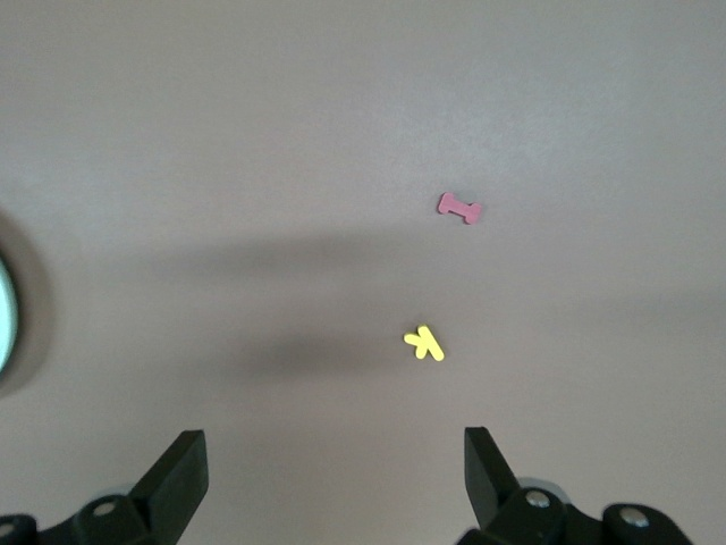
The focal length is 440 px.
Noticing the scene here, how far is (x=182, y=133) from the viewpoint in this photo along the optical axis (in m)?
0.375

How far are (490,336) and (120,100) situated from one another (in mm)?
383

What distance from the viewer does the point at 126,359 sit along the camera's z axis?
16.20 inches

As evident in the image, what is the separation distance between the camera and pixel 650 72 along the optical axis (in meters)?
0.356

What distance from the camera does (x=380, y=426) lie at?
0.415m

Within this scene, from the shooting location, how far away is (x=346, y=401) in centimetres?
41.2

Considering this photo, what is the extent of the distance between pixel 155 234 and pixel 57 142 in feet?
0.382

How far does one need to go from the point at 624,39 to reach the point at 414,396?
1.152ft

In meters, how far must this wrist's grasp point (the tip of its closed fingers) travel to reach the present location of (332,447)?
0.279

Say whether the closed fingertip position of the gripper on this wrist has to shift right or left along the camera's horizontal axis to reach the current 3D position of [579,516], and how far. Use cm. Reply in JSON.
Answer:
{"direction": "right", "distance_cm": 6.2}

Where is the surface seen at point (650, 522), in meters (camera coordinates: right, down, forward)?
(0.061, 0.054, 0.094)

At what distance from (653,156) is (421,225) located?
0.665ft

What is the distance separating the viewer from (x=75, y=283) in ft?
1.318

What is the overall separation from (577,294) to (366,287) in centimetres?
18.5

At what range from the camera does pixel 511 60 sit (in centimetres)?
35.9

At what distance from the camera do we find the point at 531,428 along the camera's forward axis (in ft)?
1.331

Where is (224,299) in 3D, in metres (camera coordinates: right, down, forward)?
(-0.129, 0.023, 0.397)

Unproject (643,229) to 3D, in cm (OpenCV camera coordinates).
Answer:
(23.9, -3.8, 37.4)

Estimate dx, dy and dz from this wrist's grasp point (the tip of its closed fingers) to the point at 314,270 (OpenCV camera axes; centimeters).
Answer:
(-3.4, -6.3, 22.5)

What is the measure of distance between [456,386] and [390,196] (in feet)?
0.598

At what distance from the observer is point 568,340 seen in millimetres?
391

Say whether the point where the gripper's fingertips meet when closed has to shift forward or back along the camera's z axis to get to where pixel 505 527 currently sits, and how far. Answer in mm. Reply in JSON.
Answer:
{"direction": "back", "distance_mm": 70}
